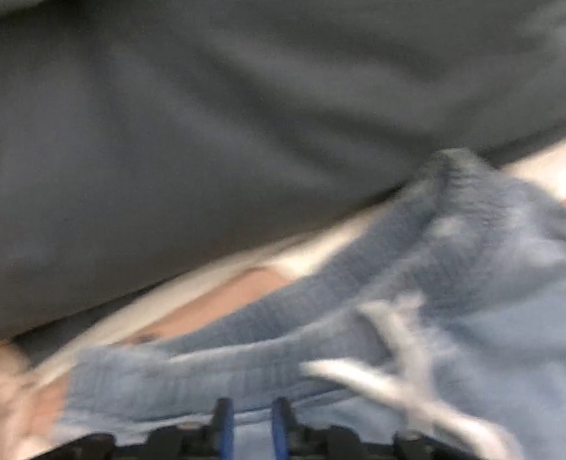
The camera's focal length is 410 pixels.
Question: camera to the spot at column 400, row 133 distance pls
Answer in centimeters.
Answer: Roughly 23.2 cm

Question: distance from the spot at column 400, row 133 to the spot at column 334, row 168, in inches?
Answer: Roughly 1.8 in

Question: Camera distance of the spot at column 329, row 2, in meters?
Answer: Roughly 0.166 m

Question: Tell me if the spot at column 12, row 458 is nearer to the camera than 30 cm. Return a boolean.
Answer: True

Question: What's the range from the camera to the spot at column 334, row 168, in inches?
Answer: Roughly 9.2 in

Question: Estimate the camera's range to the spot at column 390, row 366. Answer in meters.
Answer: Roughly 0.208 m

